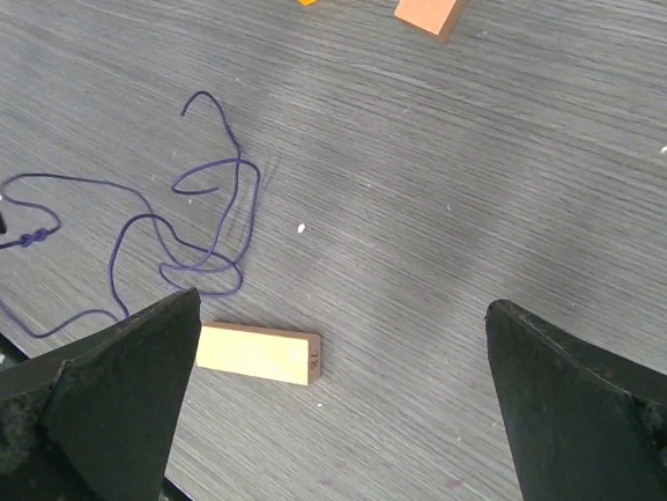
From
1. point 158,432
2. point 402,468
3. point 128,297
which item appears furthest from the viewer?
point 128,297

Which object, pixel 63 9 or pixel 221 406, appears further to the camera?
pixel 63 9

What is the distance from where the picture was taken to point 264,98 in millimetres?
284

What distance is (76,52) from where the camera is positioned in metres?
0.353

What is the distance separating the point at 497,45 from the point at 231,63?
0.151 m

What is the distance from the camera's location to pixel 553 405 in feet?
0.325

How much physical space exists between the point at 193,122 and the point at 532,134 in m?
0.197

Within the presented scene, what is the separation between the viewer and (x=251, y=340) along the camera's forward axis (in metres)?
0.277

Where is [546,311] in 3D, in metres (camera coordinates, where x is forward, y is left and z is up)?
(0.220, -0.095, -0.027)

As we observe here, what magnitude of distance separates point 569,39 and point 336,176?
4.93 inches

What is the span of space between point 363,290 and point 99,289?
0.653 feet

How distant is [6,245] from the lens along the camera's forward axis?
398mm

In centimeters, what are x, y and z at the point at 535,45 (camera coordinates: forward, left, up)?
(21.8, -9.0, 9.1)

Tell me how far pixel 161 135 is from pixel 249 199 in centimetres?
8.0

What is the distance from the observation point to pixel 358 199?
0.852 feet

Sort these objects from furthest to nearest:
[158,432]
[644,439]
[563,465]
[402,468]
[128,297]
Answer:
[128,297] → [402,468] → [158,432] → [563,465] → [644,439]

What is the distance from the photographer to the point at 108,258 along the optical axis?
34.6 centimetres

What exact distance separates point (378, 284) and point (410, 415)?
0.225ft

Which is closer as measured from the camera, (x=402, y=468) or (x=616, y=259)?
(x=616, y=259)

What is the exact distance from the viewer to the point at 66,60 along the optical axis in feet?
1.177

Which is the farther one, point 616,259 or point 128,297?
point 128,297

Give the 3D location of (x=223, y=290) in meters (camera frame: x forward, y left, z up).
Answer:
(0.302, 0.066, -0.024)

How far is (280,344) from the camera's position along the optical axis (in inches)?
10.57
